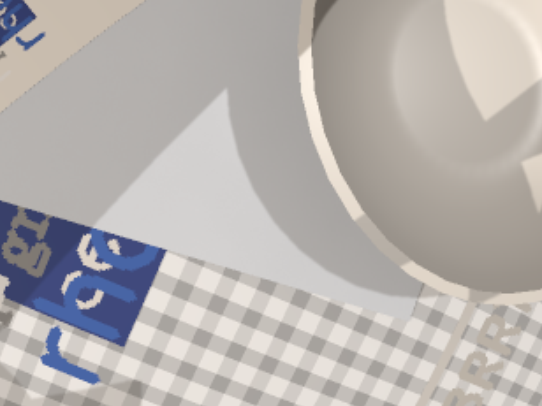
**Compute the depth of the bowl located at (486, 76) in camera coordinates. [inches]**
around 6.9 in

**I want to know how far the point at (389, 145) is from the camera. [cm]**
around 16.9 cm

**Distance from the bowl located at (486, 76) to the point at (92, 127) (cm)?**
around 11.2 cm

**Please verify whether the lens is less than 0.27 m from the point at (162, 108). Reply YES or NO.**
YES

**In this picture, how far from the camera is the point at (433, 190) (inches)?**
around 6.8 in

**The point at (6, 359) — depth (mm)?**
around 159 mm

